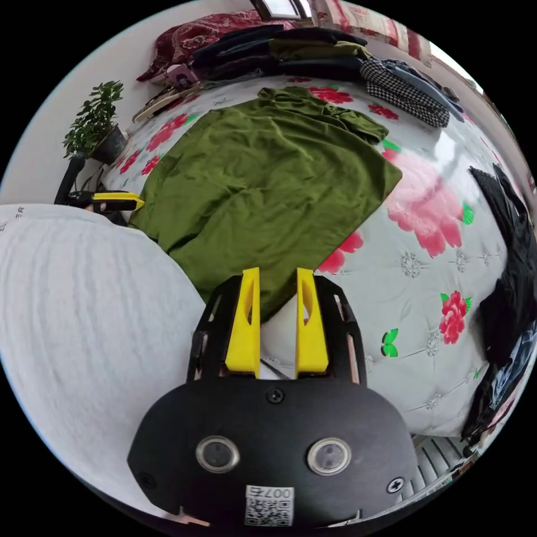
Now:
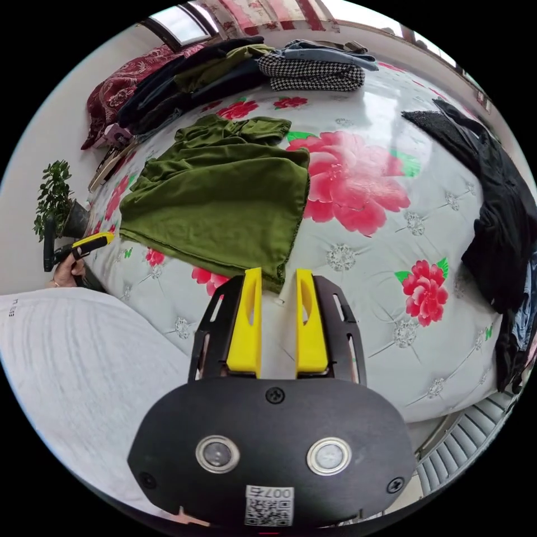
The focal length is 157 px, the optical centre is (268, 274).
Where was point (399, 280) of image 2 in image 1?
[441, 300]
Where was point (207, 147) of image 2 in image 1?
[302, 116]
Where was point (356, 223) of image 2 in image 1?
[425, 243]
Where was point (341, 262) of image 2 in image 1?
[410, 269]
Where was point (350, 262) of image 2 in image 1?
[416, 272]
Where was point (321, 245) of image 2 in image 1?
[399, 249]
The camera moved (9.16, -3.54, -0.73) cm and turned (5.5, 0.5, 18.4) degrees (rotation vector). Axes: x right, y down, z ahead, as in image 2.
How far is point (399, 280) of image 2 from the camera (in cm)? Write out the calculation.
Match in image 1: (441, 300)
Lens distortion: too large to triangulate
Estimated depth ≈ 14.4 cm
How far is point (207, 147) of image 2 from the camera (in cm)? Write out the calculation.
Match in image 1: (302, 116)
Lens distortion: too large to triangulate
Estimated depth ≈ 24.3 cm
